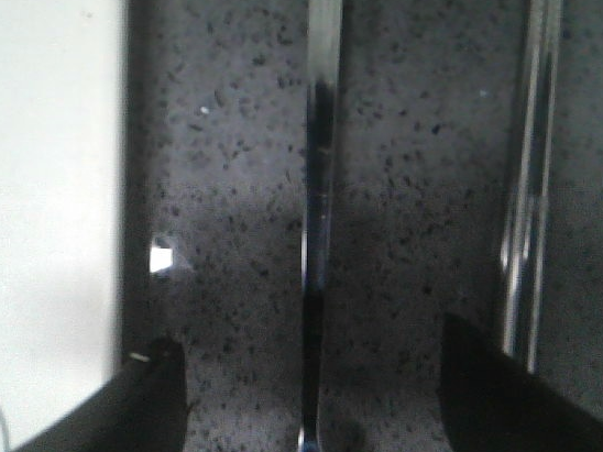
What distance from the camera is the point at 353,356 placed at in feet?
0.478

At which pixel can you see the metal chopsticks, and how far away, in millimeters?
(530,195), 141 millimeters

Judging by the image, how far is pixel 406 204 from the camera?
14.1cm

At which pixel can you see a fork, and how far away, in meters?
(316, 195), 0.139 meters

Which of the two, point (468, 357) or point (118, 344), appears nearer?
point (468, 357)

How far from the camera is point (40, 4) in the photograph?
131mm

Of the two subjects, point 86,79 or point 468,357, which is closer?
point 468,357

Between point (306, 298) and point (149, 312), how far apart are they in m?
0.041

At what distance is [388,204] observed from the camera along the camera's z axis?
141 millimetres

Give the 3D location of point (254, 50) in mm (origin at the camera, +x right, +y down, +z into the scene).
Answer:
(-12, -44, 135)

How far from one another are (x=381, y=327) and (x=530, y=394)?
61mm

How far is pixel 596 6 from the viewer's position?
13.6 centimetres

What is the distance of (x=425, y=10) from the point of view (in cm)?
13.5

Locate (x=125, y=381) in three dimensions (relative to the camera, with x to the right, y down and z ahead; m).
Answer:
(-0.030, 0.027, 0.094)

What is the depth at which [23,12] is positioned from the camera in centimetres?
13.1

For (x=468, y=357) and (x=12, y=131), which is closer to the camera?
(x=468, y=357)

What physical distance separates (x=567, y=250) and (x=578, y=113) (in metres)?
0.035

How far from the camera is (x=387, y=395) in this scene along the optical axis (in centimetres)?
14.7

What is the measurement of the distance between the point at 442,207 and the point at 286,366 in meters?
0.059
